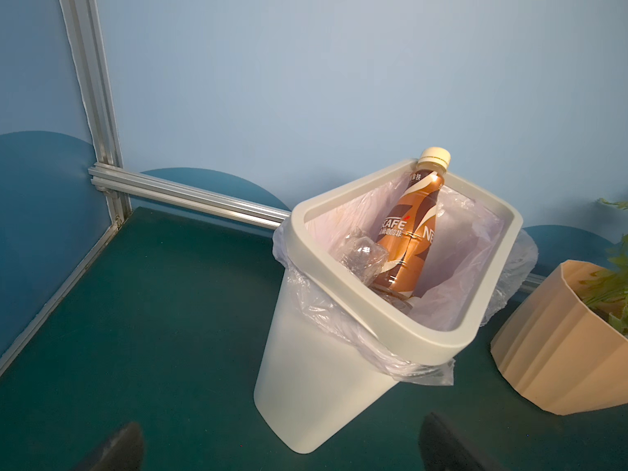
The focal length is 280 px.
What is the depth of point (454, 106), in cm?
41.7
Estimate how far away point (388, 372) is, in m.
0.18
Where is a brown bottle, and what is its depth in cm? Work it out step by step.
Location: (409, 225)
Opposite edges: (386, 292), (437, 147)
Span in pixels = sqrt((437 - 386)**2 + (292 - 147)**2) = 154 px
True span ~ 15.9 cm
Distance = focal length * true span / span in pixels = 280 * 15.9 / 154 = 28.9 cm
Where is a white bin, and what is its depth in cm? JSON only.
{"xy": [318, 382], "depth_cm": 24.0}
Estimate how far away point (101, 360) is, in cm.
36.5
